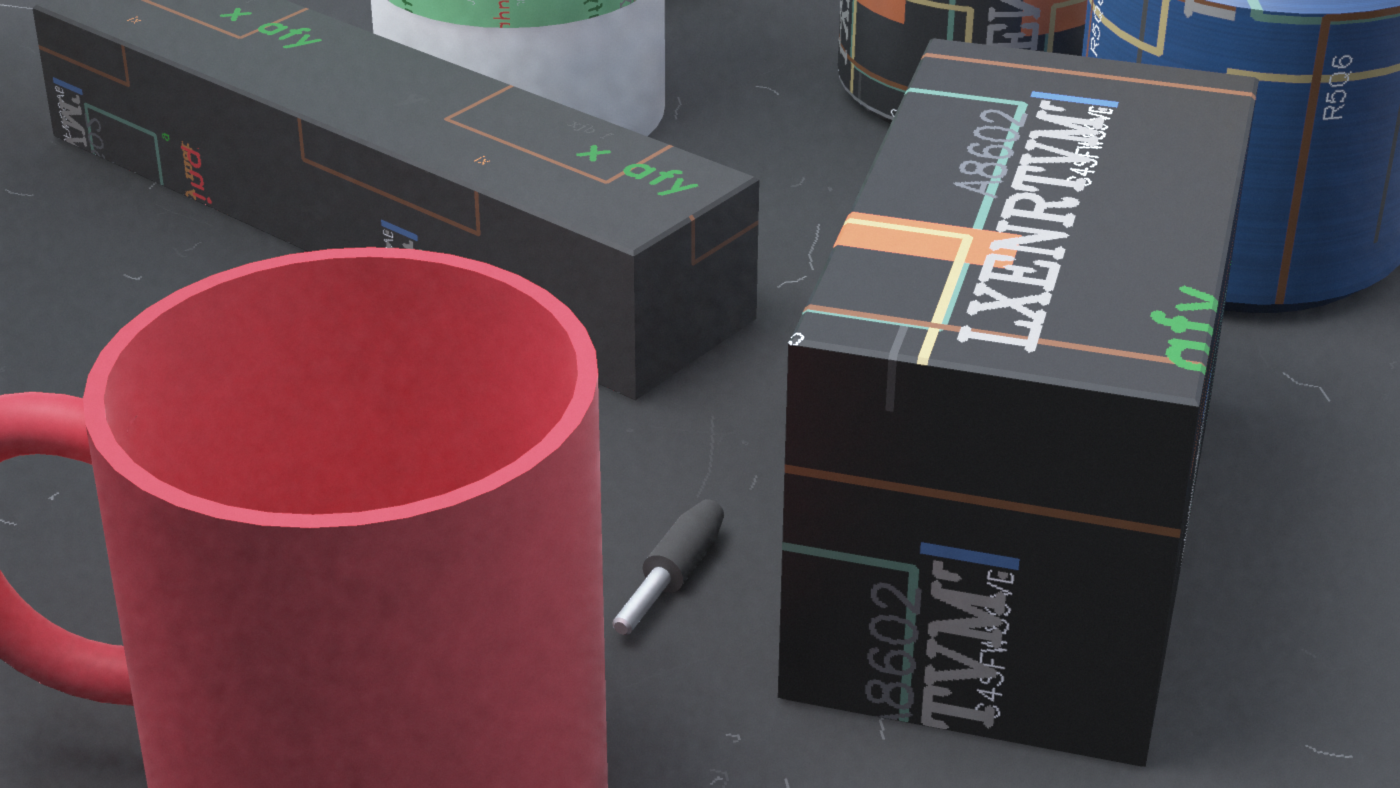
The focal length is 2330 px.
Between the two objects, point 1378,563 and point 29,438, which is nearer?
point 29,438

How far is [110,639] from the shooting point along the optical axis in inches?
17.16

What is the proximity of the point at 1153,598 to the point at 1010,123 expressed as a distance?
0.342ft

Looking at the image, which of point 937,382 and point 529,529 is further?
point 937,382

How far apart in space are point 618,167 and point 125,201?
0.140 m

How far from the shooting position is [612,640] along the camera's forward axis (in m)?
0.436

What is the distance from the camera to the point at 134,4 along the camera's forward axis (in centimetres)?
58.5

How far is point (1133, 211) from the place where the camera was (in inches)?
16.36

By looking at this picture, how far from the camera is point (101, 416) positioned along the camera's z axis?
344mm

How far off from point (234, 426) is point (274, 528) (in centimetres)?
7.3

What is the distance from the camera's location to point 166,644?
344 mm

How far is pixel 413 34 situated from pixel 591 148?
0.082 m

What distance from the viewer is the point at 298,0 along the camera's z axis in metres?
0.678

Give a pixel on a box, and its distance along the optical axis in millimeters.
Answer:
(411, 164), 516 millimeters

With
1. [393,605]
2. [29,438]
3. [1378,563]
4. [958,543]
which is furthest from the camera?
[1378,563]

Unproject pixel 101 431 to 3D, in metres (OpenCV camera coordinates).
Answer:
(-0.088, 0.005, 0.341)

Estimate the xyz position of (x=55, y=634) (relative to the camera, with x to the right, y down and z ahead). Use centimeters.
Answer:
(-10.9, 4.1, 39.3)

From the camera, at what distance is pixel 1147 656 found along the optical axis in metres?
0.394
